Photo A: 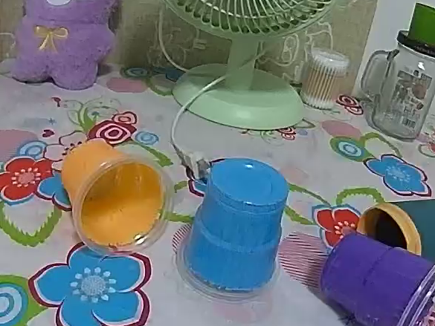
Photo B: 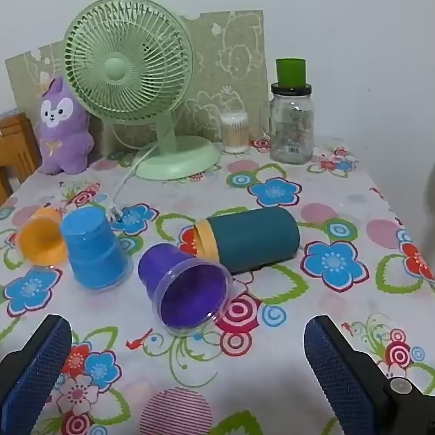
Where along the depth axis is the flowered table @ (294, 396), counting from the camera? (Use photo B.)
Around 0.225 metres.
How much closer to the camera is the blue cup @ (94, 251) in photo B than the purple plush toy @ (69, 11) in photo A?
0.180 metres.
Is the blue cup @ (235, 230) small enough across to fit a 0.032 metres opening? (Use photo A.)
No.
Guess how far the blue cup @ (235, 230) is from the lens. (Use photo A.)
Around 0.292 metres.
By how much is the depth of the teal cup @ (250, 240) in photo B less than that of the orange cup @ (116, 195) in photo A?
0.050 metres.
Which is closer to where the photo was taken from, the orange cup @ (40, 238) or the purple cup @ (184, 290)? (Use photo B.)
The purple cup.
